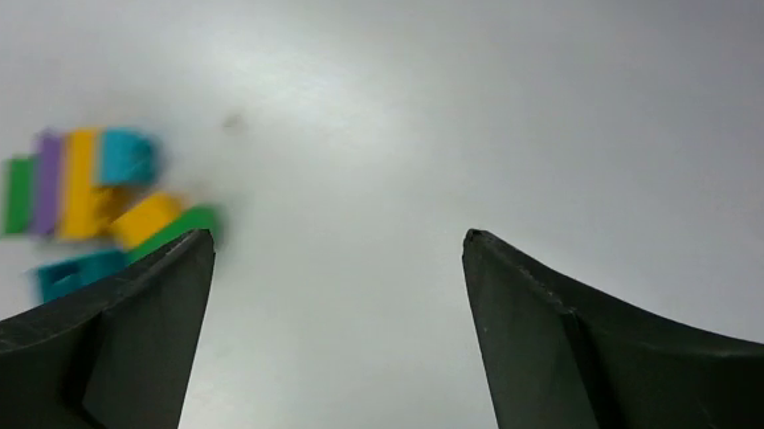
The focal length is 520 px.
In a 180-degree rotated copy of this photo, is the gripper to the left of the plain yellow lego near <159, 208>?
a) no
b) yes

b

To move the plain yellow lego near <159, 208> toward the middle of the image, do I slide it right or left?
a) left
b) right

b

